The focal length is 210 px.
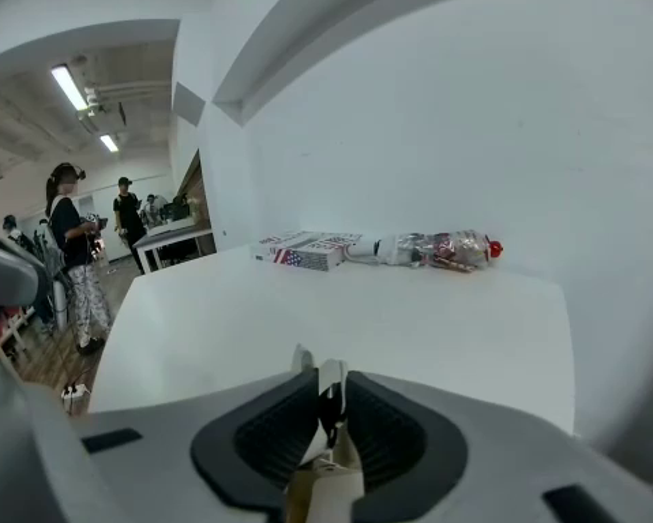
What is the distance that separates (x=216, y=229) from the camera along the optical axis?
1.244 metres

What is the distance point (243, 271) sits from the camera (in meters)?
0.446

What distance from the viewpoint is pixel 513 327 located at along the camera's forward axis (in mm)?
182

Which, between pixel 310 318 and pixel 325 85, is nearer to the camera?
pixel 310 318

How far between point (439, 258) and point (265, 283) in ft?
1.066

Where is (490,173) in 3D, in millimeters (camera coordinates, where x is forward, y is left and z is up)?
(297, -293, 163)

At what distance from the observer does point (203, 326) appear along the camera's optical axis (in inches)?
10.06

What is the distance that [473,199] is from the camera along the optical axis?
0.335 metres

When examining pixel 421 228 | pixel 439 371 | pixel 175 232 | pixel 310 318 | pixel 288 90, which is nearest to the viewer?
pixel 439 371

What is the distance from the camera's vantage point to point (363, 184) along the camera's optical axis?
0.529 m

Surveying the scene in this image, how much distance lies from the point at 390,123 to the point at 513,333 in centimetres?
47.0

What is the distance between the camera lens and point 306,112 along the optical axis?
0.609 metres

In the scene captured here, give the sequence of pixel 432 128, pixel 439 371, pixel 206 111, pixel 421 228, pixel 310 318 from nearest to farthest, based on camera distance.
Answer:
pixel 439 371 < pixel 310 318 < pixel 432 128 < pixel 421 228 < pixel 206 111

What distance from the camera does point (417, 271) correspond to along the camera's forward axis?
0.355m

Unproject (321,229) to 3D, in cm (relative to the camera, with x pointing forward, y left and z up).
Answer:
(72.3, 1.9, 11.4)

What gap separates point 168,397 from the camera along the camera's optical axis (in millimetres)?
144

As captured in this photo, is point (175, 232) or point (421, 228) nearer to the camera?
point (421, 228)

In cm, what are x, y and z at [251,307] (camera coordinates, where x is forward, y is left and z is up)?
(29.5, 11.3, -6.8)

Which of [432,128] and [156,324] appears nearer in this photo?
[156,324]

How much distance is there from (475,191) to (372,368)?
0.368 metres

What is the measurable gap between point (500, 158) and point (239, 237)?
1.178 metres

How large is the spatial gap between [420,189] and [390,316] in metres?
0.311

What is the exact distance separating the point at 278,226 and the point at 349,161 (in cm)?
52.6
